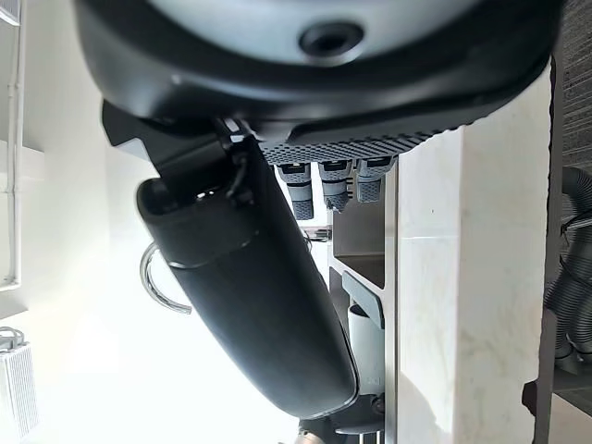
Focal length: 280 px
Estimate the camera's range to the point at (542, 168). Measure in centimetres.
18.8 centimetres from the camera.

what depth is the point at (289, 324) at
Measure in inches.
The camera is 2.8 inches from the point at (289, 324).

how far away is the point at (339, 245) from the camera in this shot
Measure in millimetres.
Depth: 571 millimetres.

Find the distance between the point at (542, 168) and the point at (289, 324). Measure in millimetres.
It's about 215 millimetres.

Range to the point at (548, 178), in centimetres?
The depth is 18.9 centimetres.

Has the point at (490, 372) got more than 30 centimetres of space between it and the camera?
No

